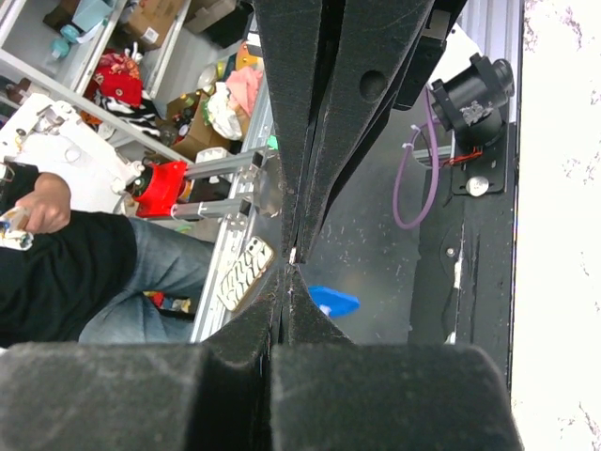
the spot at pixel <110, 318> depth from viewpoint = 94.1 cm
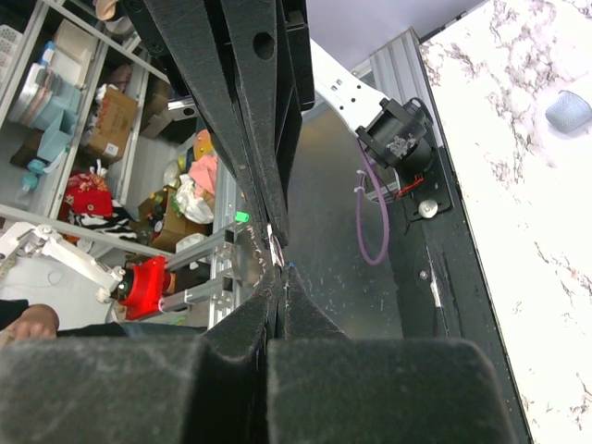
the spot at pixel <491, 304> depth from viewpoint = 46.4 cm
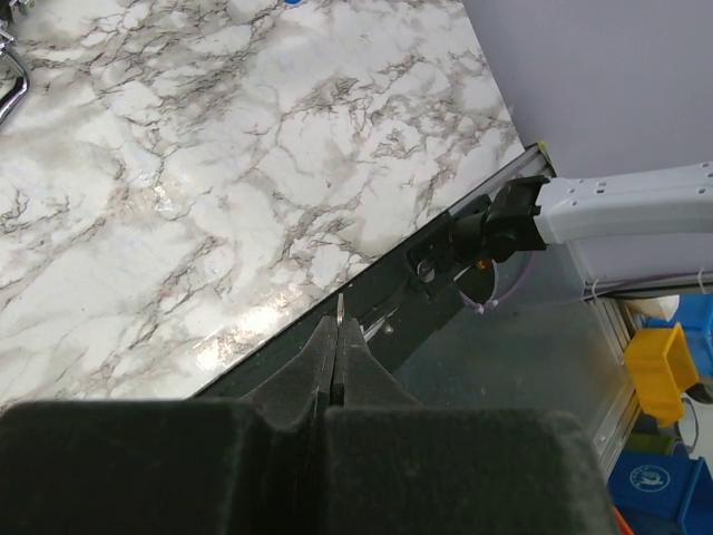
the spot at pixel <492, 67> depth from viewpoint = 75.8 cm
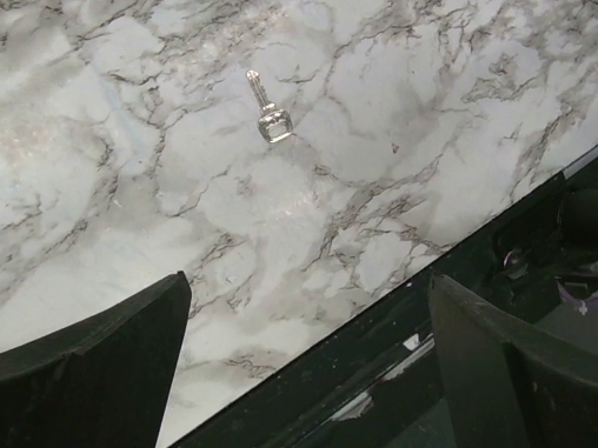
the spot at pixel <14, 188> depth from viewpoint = 29.4 cm
